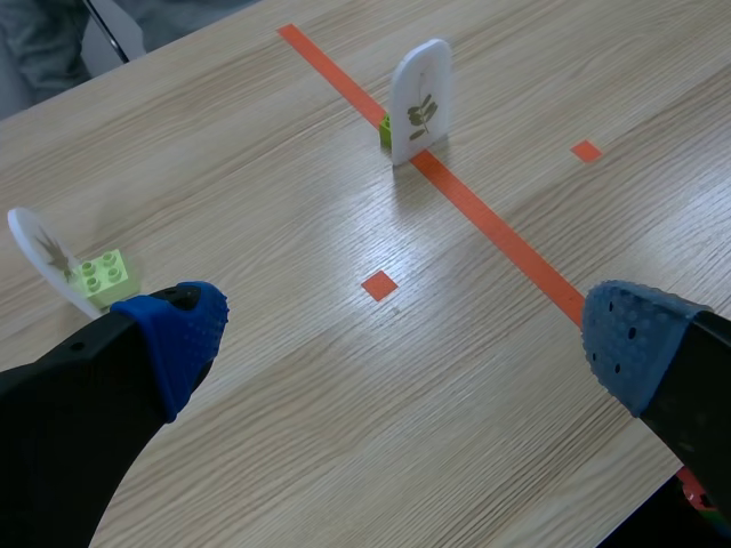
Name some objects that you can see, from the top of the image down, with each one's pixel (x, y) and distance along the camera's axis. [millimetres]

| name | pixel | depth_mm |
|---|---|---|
| light green toy block | [385, 133] | 387 |
| light green toy block | [105, 280] | 337 |

